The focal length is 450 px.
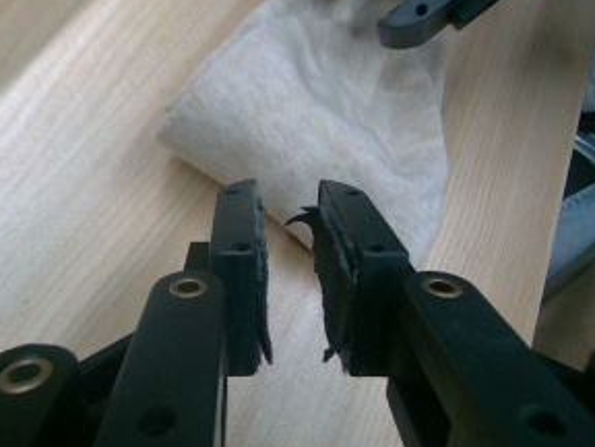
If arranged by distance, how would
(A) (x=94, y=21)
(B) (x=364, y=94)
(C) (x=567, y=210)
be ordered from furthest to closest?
(C) (x=567, y=210), (B) (x=364, y=94), (A) (x=94, y=21)

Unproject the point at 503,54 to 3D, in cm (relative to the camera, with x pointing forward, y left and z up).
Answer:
(22.0, -9.6, 7.9)

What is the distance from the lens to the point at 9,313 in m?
0.114

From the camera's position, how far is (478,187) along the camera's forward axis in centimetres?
18.7

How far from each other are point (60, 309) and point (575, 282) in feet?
0.800

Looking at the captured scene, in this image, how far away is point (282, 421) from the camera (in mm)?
131

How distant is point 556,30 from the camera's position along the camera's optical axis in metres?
0.240

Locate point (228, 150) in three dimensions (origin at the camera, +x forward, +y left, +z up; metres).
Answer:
(0.124, 0.020, 0.020)

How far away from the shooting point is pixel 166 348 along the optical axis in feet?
0.198

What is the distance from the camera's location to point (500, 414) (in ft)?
0.173

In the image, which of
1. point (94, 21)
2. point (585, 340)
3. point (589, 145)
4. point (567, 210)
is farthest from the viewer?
point (589, 145)

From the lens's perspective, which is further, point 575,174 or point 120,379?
point 575,174

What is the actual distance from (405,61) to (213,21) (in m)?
0.078

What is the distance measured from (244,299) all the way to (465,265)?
0.115m

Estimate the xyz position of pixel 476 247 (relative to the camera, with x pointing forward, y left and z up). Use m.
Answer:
(0.176, -0.067, -0.009)

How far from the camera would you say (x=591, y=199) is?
11.58 inches

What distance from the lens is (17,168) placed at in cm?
12.7

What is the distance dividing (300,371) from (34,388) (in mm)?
93

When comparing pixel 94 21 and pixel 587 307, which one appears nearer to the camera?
pixel 94 21

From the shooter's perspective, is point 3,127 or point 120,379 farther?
point 3,127

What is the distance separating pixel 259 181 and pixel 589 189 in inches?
10.19

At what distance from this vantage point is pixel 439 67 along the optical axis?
0.194 m

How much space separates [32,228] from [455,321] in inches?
4.53
